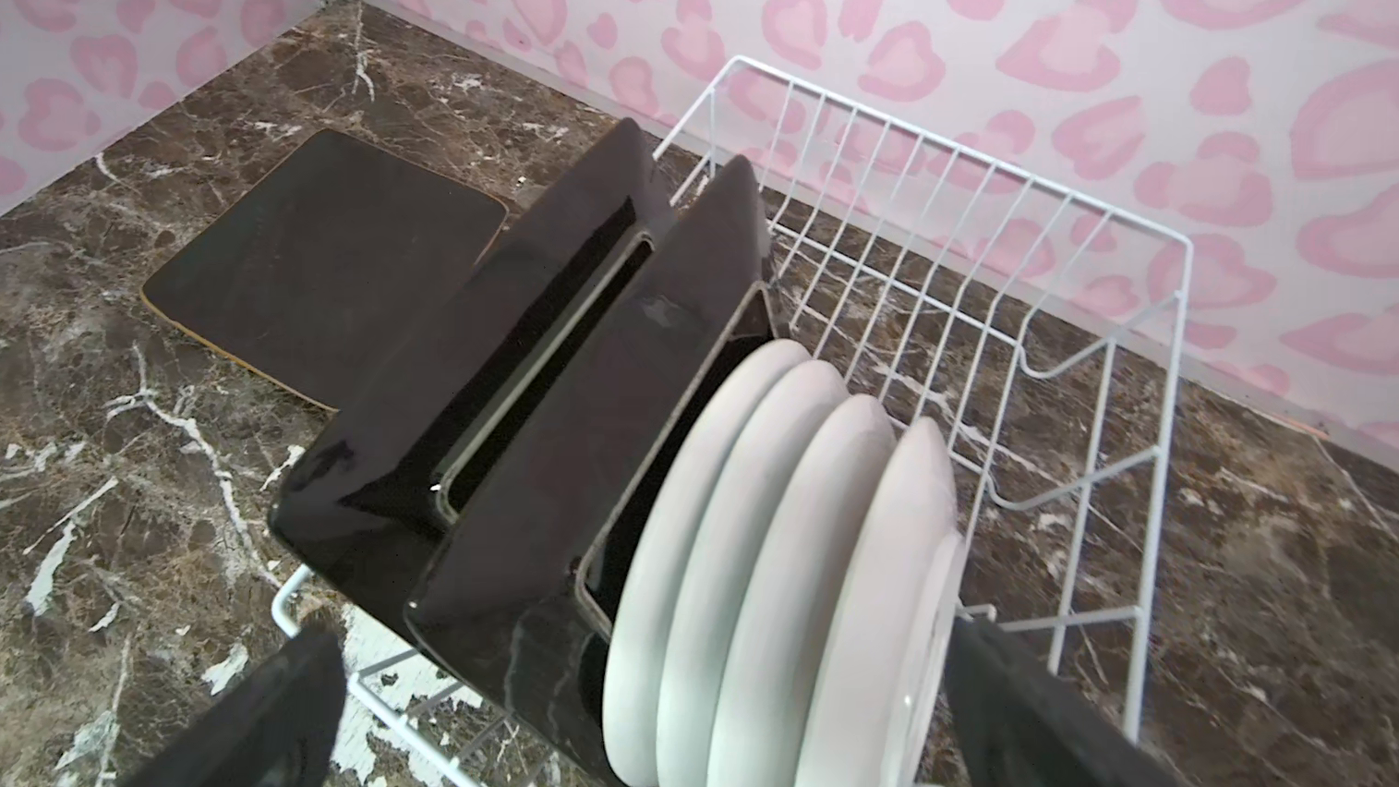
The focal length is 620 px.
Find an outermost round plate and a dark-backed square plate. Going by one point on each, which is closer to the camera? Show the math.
Outermost round plate: at (663, 549), depth: about 21.9 cm
Dark-backed square plate: at (349, 241), depth: about 48.8 cm
Comparison: 21.9 < 48.8
Closer to the camera: outermost round plate
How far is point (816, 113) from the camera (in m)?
0.538
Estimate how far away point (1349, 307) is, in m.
0.429
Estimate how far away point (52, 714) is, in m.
0.331
